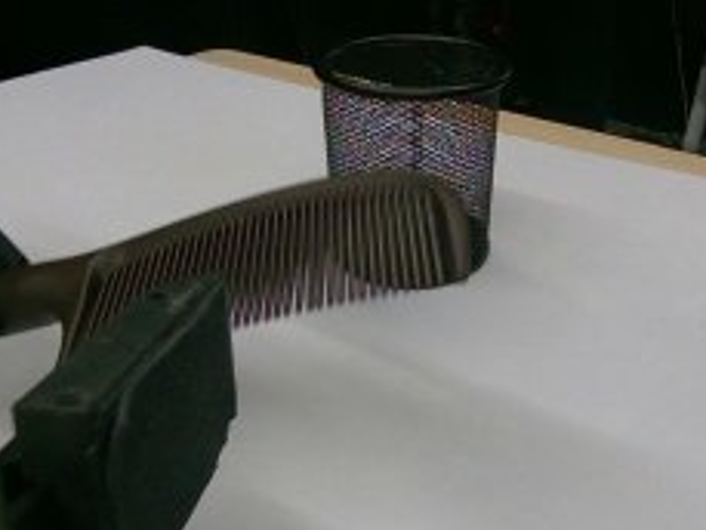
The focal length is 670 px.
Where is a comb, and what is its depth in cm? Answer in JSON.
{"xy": [353, 238], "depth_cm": 17.5}
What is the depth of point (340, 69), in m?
0.314
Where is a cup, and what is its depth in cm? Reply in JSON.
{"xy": [430, 124], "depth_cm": 27.8}
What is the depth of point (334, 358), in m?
0.279
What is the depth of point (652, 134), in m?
2.093
